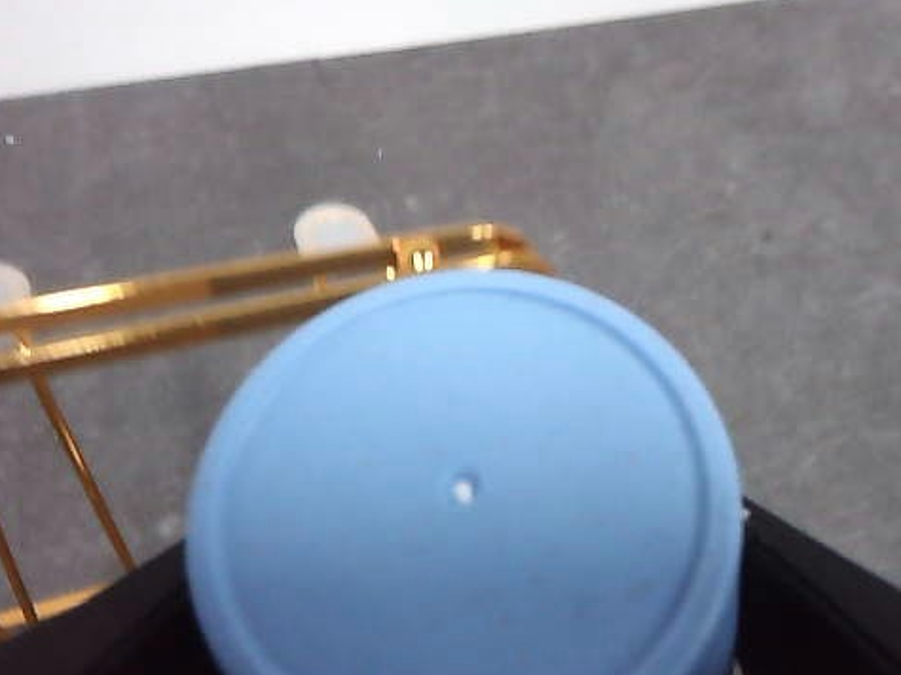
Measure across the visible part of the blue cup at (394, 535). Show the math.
Physical span: about 5.7 cm
Edges: (188, 535), (740, 535)
Span in pixels = 740 - 188 = 552 px
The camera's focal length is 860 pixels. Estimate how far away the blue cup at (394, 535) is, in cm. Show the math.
Depth = focal length * physical span / span in pixels = 860 * 5.7 / 552 = 8.9 cm
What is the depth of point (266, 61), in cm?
59.9
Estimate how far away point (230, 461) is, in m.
0.093
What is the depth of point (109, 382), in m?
0.382
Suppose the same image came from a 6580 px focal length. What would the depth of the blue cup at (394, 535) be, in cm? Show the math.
Depth = focal length * physical span / span in pixels = 6580 * 5.7 / 552 = 67.9 cm
